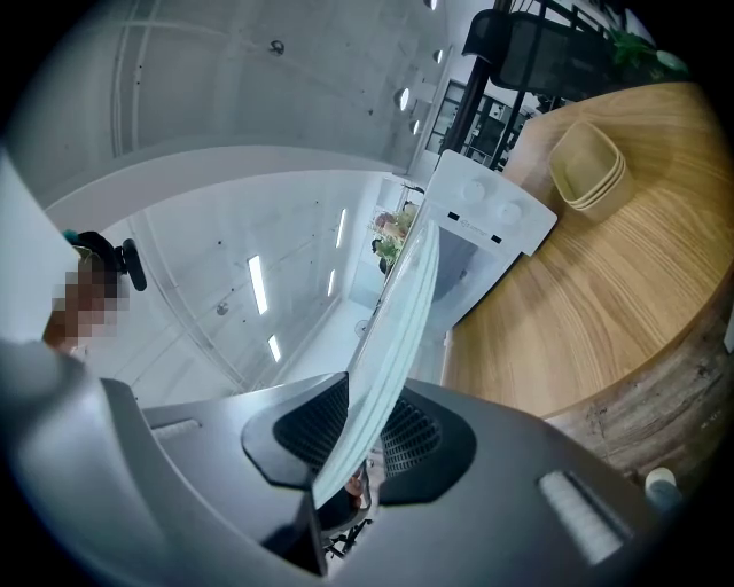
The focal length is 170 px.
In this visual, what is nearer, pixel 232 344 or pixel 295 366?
pixel 232 344

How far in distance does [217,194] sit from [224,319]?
218.3 centimetres

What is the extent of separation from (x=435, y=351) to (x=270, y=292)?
12.990ft

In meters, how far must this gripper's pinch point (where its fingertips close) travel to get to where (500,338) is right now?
0.319

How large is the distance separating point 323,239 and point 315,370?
12.818 ft

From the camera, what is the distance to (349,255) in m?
5.799

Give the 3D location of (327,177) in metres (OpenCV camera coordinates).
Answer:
(-0.923, -2.697, 3.610)

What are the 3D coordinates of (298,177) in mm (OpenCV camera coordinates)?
(-1361, -2293, 2982)

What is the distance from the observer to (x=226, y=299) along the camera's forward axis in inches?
103.49

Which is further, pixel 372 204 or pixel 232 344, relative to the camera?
pixel 372 204

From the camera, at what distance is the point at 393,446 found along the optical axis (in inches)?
3.19

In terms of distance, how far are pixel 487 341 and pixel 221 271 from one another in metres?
3.376

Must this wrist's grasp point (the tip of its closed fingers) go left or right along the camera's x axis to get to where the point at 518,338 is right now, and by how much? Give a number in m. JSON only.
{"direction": "right", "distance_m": 0.267}

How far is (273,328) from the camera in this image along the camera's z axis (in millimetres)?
4236

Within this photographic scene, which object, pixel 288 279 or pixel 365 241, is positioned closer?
pixel 288 279

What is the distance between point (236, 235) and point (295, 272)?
74.73 inches

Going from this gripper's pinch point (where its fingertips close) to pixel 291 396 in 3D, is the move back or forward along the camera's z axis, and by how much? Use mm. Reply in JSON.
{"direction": "back", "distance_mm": 38}

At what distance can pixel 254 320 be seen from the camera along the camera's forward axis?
348.8 centimetres

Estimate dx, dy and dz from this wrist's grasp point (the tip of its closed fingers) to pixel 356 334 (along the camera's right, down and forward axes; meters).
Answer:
(-0.335, 1.380, 5.494)

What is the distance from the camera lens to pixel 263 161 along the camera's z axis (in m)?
0.944

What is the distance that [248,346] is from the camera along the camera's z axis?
355.0 cm

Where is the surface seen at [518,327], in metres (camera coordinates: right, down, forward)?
(0.269, 0.064, 0.243)

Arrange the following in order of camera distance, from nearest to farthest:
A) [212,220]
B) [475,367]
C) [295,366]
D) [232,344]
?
[475,367] → [212,220] → [232,344] → [295,366]

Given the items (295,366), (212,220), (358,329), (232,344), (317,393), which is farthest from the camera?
(358,329)

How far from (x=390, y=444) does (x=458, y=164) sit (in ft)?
1.135

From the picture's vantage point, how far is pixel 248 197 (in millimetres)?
2254

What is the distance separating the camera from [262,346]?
4.056 meters
